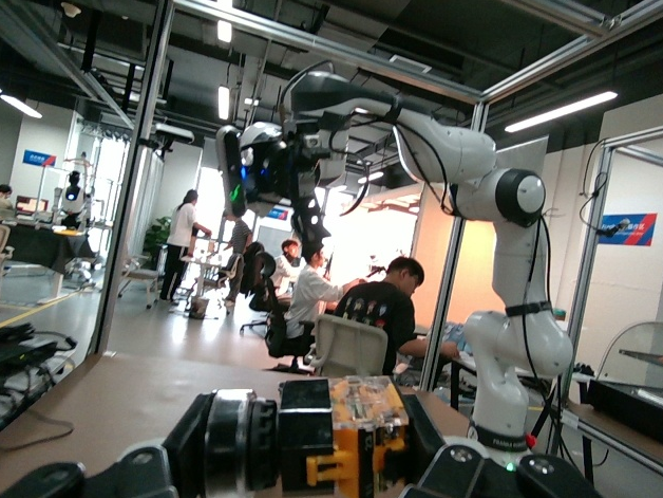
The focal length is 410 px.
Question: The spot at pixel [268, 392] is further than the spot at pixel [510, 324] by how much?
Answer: 382 millimeters.

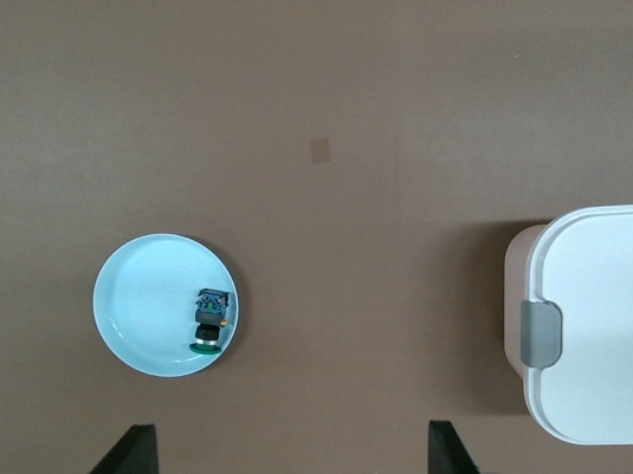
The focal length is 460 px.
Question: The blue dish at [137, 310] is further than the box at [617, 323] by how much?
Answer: 167 millimeters.

